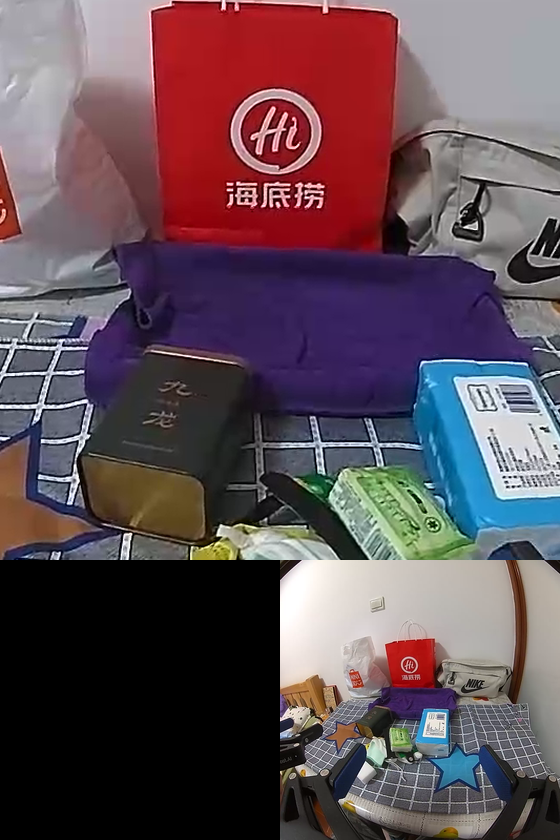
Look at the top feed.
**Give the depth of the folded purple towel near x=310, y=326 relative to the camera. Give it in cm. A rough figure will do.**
Roughly 59 centimeters from the viewpoint.

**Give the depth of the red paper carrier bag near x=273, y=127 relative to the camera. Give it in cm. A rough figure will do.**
Roughly 60 centimeters from the viewpoint.

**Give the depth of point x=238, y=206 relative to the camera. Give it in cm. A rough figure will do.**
Roughly 64 centimeters from the viewpoint.

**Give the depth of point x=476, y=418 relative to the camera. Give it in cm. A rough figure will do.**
Roughly 41 centimeters from the viewpoint.

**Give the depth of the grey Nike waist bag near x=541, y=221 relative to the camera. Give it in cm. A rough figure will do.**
Roughly 64 centimeters from the viewpoint.

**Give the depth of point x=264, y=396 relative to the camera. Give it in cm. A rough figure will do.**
Roughly 47 centimeters from the viewpoint.

